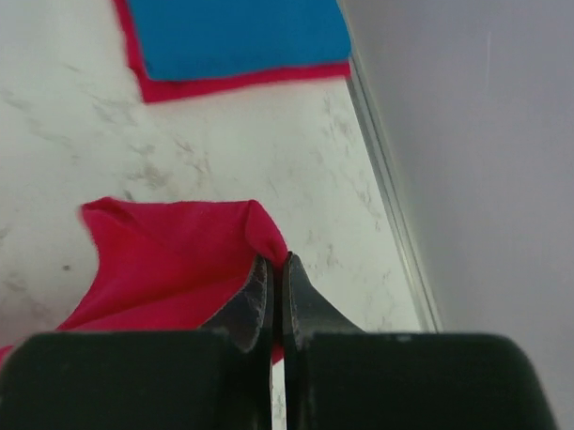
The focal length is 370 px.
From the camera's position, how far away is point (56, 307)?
308 millimetres

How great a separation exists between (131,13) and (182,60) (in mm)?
54

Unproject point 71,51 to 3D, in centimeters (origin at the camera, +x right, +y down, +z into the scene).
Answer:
(-20.1, -15.3, 33.8)

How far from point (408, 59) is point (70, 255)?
42.6cm

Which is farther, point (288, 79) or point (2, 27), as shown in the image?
point (288, 79)

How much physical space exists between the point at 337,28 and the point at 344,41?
16 mm

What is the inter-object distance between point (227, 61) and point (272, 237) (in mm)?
260

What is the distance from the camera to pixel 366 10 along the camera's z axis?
48.0 centimetres

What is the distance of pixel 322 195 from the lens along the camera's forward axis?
16.64 inches

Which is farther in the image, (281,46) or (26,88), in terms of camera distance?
(281,46)

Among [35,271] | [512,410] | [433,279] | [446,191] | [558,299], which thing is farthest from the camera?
[433,279]

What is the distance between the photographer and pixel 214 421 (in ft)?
0.110

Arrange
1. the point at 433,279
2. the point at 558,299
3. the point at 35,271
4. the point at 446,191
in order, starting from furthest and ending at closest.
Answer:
the point at 433,279, the point at 446,191, the point at 558,299, the point at 35,271

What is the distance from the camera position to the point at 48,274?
309 mm

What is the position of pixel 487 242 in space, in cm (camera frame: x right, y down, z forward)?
(23.0, 3.2, 42.1)

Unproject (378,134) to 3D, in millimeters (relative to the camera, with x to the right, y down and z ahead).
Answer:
(119, -105, 478)

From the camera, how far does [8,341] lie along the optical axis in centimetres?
29.3

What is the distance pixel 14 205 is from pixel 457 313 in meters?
0.509

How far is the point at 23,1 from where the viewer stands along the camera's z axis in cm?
32.7

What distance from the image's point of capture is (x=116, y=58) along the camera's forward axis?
352 mm

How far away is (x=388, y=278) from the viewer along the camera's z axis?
1.455 ft

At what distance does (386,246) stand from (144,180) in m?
0.285

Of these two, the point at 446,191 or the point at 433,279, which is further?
the point at 433,279
